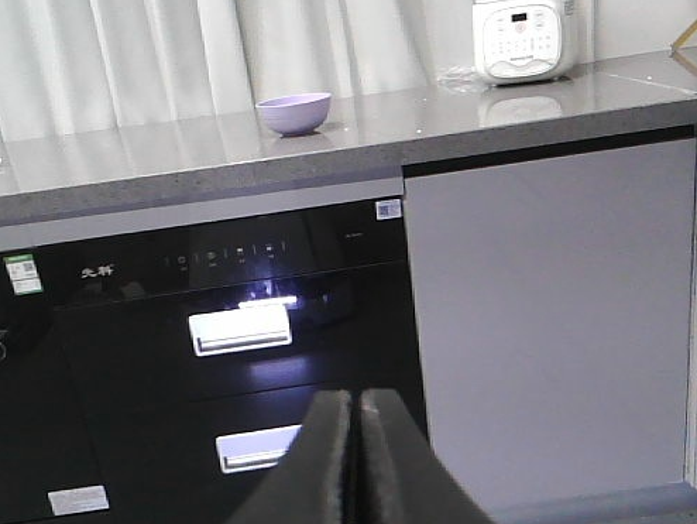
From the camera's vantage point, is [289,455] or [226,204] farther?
[226,204]

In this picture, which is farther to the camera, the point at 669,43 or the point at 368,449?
the point at 669,43

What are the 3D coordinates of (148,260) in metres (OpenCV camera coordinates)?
(-0.320, -0.002, 1.138)

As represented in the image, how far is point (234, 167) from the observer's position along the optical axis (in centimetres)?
107.2

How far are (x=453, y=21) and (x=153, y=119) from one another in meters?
0.742

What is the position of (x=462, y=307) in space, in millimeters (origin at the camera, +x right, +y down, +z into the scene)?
(191, 76, 1178)

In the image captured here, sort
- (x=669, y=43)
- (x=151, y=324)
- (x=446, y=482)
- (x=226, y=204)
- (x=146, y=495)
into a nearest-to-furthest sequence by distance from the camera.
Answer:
(x=446, y=482)
(x=226, y=204)
(x=151, y=324)
(x=146, y=495)
(x=669, y=43)

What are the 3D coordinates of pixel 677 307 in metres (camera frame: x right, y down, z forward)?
(0.552, 0.076, 1.182)

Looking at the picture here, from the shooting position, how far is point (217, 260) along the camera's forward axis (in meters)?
1.143

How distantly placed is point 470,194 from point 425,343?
27.2 cm

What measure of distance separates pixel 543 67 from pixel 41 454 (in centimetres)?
117.9

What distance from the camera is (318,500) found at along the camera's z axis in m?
0.082

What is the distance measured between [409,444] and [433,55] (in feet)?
5.479

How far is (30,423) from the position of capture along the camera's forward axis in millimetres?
1231

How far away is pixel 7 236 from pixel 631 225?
38.67 inches

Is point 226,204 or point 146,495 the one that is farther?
point 146,495

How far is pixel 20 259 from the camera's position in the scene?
113.0cm

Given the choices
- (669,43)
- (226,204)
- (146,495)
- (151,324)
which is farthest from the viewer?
(669,43)

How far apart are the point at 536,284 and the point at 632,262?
0.158 metres

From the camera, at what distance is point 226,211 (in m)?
1.111

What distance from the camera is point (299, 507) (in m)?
0.081

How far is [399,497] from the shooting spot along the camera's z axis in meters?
0.084

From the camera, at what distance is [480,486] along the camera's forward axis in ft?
4.313
